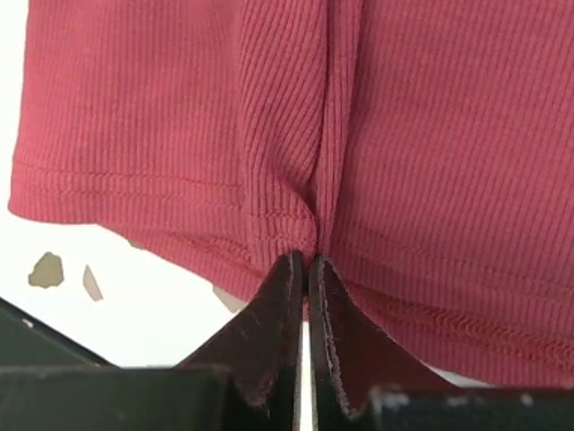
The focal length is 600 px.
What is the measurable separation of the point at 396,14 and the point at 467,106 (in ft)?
0.088

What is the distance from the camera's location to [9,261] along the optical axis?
0.712ft

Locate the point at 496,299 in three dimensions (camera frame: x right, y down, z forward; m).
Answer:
(0.051, 0.020, 0.142)

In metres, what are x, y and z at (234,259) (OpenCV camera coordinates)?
(-0.015, 0.013, 0.173)

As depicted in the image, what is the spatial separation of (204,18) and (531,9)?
7.8 cm

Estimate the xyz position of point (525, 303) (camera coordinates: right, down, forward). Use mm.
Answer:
(57, 21, 140)

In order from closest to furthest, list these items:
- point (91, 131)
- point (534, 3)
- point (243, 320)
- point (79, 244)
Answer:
1. point (243, 320)
2. point (534, 3)
3. point (91, 131)
4. point (79, 244)

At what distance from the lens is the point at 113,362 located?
21.1 centimetres

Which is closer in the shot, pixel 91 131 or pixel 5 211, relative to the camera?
pixel 91 131

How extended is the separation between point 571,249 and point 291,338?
0.075 m

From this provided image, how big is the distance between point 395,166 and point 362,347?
64 mm

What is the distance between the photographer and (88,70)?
16.4 cm

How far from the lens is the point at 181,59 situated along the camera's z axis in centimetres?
15.7

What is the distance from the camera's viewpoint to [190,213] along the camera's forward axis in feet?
0.545

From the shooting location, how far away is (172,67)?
0.518 feet

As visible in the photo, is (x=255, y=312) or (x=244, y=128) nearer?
(x=255, y=312)

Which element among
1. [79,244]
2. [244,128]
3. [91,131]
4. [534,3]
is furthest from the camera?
[79,244]

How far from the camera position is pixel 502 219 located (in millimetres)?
136

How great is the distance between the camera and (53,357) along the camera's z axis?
0.220m

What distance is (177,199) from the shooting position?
0.166 m

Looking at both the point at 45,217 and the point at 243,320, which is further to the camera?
the point at 45,217

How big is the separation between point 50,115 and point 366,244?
9.7 cm

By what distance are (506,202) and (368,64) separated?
46 mm
